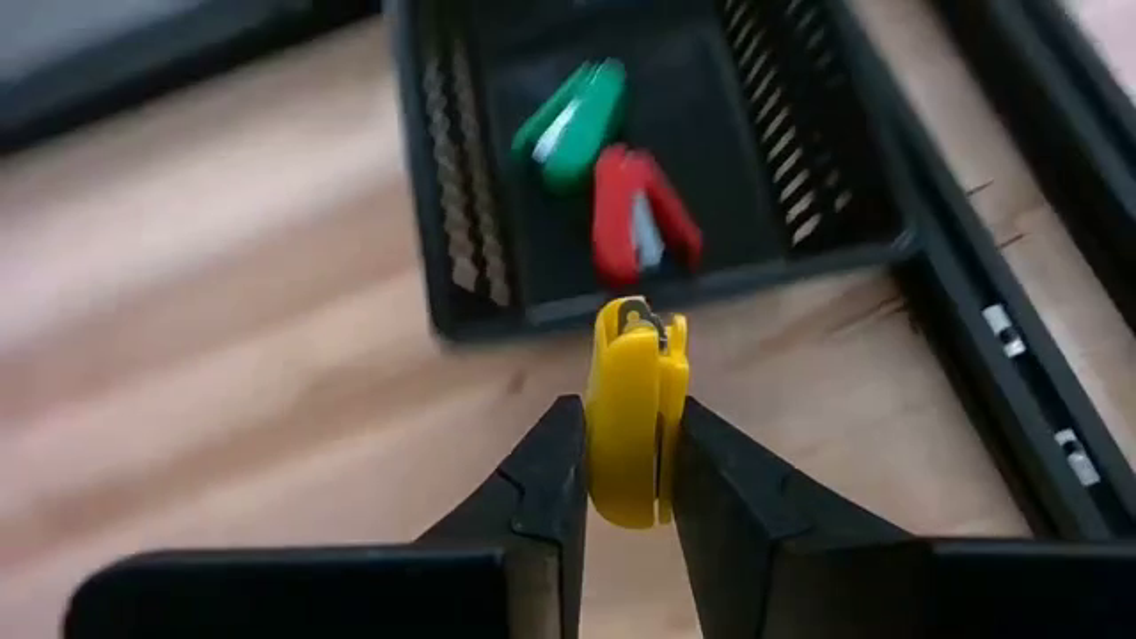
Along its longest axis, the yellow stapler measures 37mm.
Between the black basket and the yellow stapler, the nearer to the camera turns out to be the yellow stapler.
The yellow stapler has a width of 16mm.
